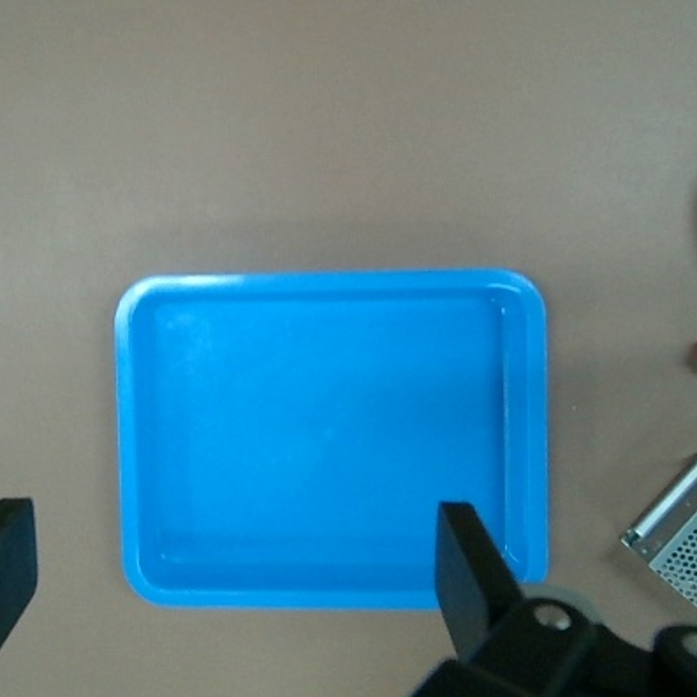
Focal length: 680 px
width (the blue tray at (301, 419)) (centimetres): 33.1
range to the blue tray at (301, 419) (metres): 0.559
